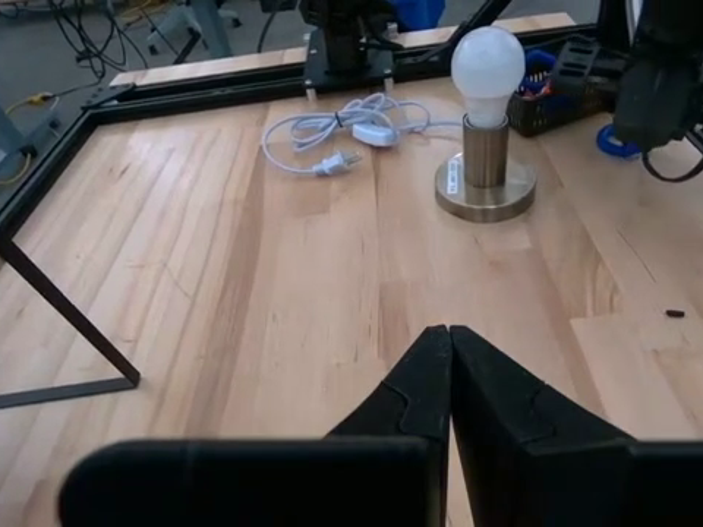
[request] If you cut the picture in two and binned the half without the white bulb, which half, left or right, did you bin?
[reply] left
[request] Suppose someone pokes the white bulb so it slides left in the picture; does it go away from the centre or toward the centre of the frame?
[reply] toward the centre
